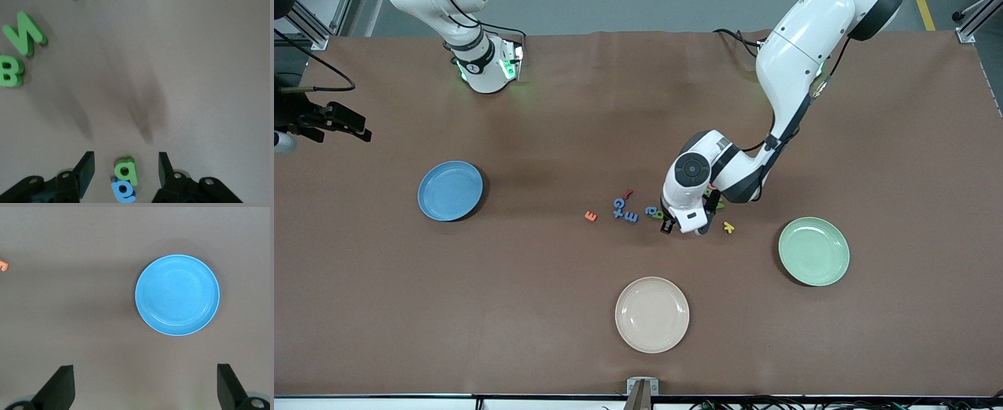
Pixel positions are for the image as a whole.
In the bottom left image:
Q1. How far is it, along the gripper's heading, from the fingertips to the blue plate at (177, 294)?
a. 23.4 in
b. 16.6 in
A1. b. 16.6 in

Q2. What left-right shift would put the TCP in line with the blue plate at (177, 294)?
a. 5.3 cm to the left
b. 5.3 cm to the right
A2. b. 5.3 cm to the right

